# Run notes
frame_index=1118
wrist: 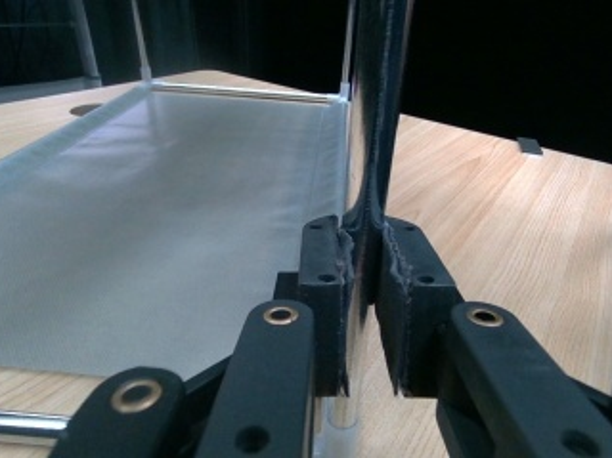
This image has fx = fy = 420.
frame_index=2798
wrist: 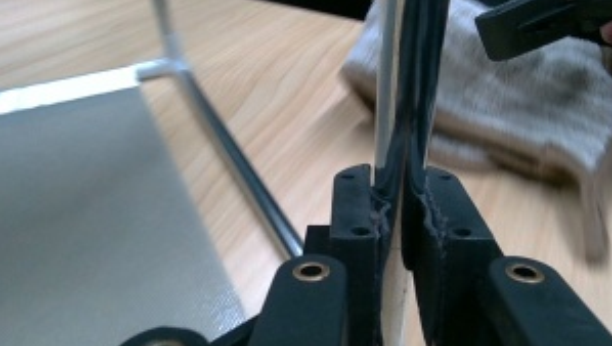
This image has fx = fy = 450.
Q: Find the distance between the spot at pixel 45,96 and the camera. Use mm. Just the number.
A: 300
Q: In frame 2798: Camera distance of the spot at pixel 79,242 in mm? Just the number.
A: 201
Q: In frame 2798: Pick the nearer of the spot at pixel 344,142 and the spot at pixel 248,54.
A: spot at pixel 344,142
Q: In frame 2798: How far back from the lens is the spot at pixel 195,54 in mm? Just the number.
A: 350
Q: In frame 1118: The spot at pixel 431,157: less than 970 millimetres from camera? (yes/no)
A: yes
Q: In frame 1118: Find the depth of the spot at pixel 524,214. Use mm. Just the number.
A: 311
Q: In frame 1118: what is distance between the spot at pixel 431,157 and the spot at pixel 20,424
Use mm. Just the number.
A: 367
